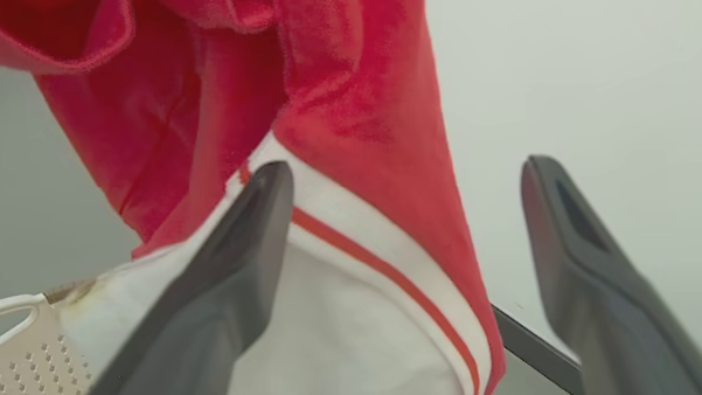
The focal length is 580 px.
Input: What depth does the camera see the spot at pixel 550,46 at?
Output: 440mm
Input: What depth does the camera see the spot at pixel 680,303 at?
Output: 473mm
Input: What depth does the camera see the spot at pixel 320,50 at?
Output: 126mm
